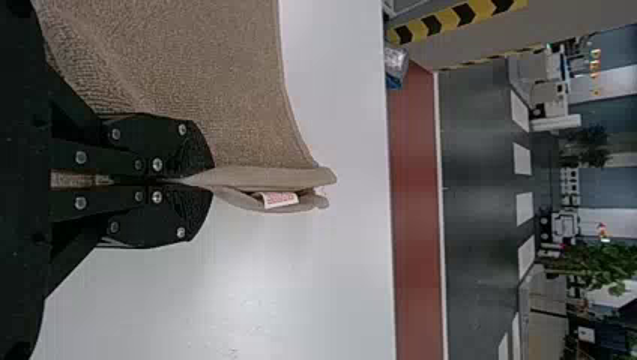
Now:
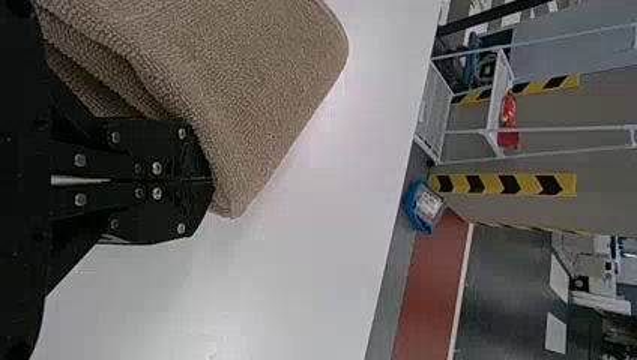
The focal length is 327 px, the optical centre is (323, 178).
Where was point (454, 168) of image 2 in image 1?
[409, 15]
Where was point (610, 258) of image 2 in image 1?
[561, 81]
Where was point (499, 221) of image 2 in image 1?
[460, 60]
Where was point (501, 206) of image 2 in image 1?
[459, 41]
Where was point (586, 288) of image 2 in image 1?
[543, 115]
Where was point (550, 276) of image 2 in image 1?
[512, 112]
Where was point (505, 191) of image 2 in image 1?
[461, 22]
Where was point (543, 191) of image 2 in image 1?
[496, 10]
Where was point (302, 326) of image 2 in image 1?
[334, 55]
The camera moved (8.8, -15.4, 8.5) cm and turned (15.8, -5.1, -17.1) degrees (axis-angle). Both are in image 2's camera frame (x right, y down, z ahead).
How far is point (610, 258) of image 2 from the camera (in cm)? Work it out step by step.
Same point in image 1: (561, 81)
Lens distortion: small
Corrected for the turn = (561, 81) rotated by (-15.8, 5.1, 17.1) degrees = (611, 251)
Shift in y = 251 − 258 = -7 px, too small to triangulate
Depth by eye ≈ 641.7 cm
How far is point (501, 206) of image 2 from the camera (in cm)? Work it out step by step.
Same point in image 1: (459, 41)
Lens distortion: small
Corrected for the turn = (459, 41) rotated by (-15.8, 5.1, 17.1) degrees = (507, 182)
Shift in y = 182 − 206 = -24 px
Pixels from centre = 182 − 178 = 4 px
Depth = (focal length × move down − pixels from centre × move ahead) ÷ shift = (327 × (-15.4) − 4 × 8.5) ÷ (-24) = (-5035.8 − 34) ÷ (-24) = -5069.8 ÷ (-24) = 211.2 cm
